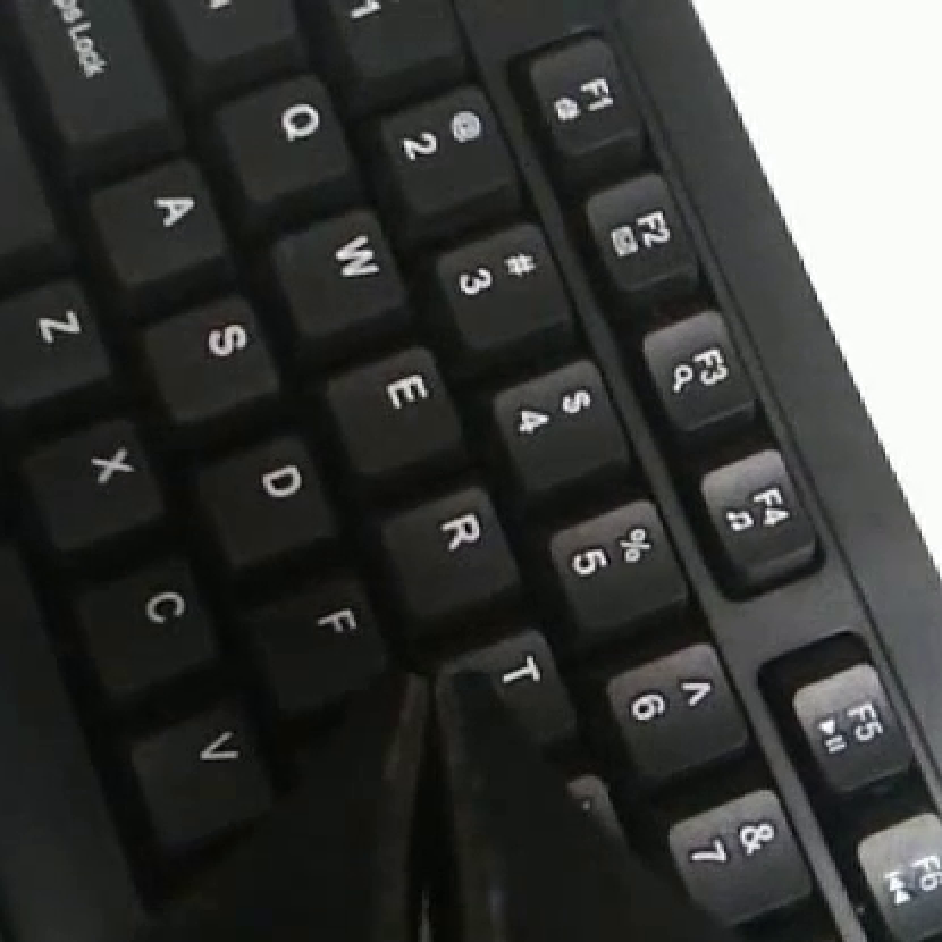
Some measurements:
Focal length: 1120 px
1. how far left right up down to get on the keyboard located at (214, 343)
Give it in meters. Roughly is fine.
left by 0.03, up by 0.04
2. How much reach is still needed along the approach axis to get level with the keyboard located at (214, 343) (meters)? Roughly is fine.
0.04
